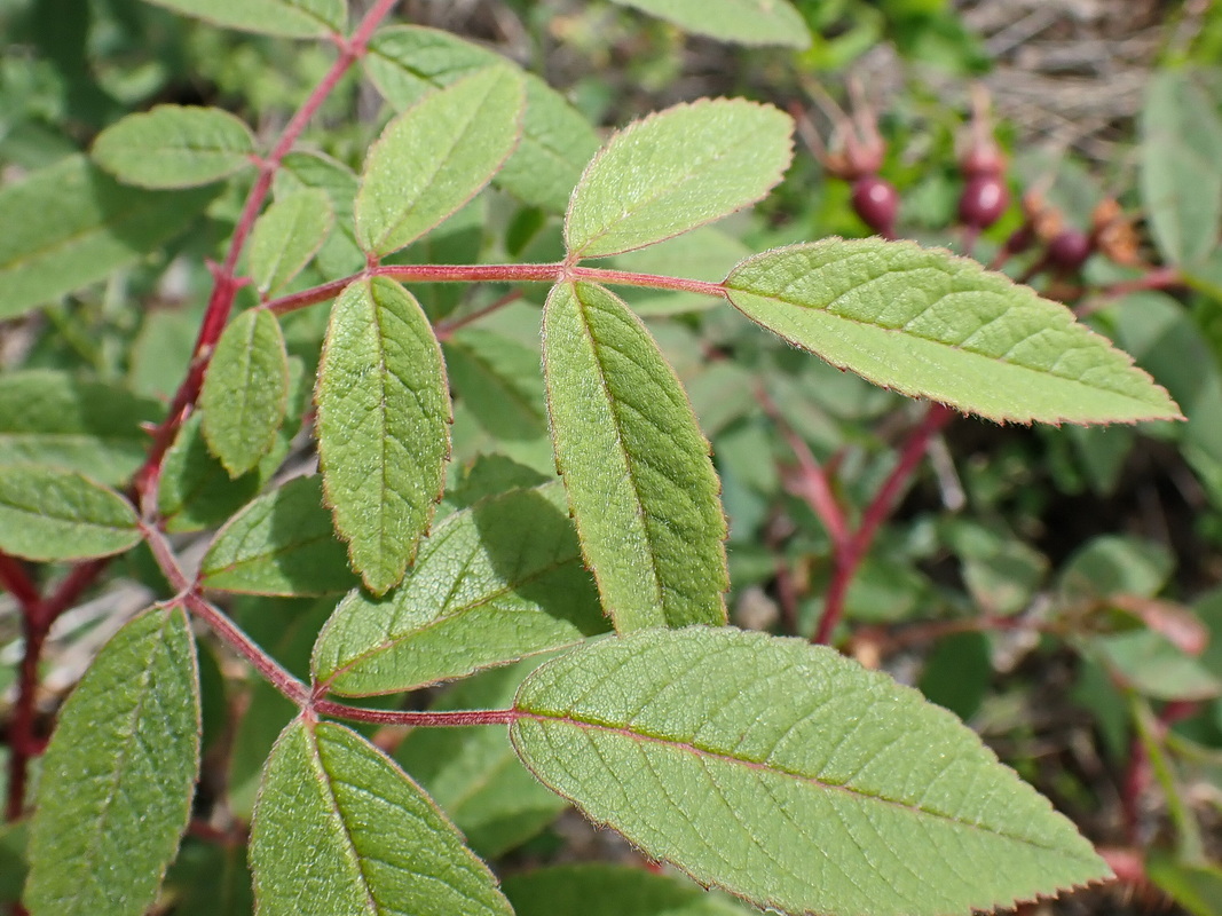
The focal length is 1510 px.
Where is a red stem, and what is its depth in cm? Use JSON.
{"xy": [497, 277], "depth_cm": 11.2}
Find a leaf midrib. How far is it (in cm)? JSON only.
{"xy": [777, 771], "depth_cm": 10.5}
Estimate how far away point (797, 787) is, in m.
0.105
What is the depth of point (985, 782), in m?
0.108
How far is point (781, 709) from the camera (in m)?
0.106
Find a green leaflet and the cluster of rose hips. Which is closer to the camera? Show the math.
Green leaflet: at (943, 333), depth ≈ 10.9 cm
Cluster of rose hips: at (977, 192), depth ≈ 19.4 cm
Comparison: 10.9 < 19.4
Closer to the camera: green leaflet
